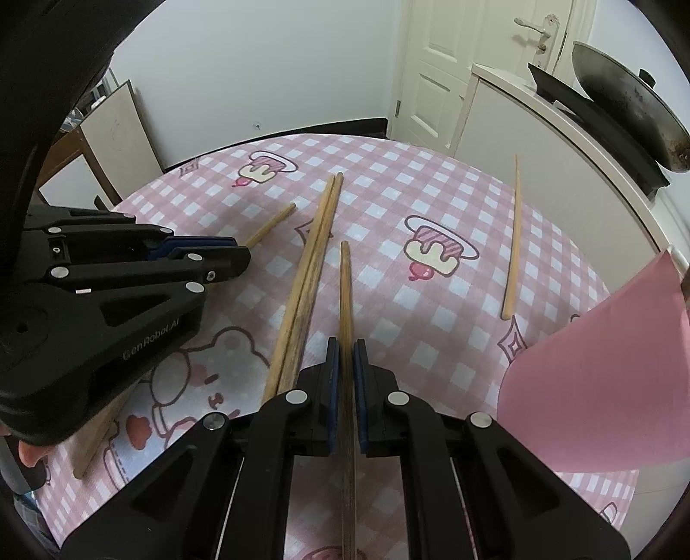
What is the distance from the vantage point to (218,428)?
0.199 feet

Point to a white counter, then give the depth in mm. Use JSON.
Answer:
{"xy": [518, 125], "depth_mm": 280}

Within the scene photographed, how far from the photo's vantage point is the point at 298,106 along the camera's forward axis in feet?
3.930

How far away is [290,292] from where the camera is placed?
0.464ft

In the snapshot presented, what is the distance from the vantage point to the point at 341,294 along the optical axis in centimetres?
14.2

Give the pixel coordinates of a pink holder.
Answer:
[604,371]

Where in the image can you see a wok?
(630, 104)

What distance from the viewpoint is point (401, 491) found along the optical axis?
9.2cm

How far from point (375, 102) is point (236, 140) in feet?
2.710

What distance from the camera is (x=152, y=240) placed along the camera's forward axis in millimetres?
105

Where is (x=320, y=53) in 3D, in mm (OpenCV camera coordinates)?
(-116, -1123, 956)

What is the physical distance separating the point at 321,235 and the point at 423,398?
109 millimetres

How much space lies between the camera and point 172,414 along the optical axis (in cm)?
10.4

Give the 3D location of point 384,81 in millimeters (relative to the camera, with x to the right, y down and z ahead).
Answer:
(230, -1130, 1184)

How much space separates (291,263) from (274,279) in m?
0.014

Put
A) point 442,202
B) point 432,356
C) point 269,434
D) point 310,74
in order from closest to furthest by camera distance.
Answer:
point 269,434 → point 432,356 → point 442,202 → point 310,74

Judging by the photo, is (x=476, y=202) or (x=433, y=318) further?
(x=476, y=202)

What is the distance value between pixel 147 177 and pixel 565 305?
141.5 centimetres

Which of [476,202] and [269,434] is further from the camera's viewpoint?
[476,202]

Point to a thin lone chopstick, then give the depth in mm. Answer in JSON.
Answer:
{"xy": [513, 241], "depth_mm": 167}

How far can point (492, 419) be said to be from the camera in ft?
0.204
